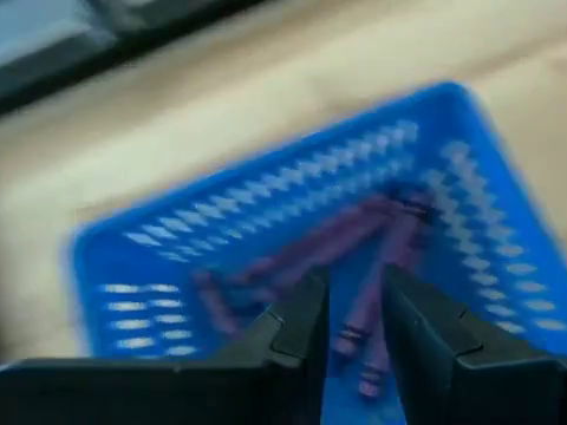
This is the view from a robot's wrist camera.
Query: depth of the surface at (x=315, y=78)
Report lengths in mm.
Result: 208
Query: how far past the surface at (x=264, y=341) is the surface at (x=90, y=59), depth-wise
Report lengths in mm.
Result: 153
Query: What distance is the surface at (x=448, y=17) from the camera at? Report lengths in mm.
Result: 204
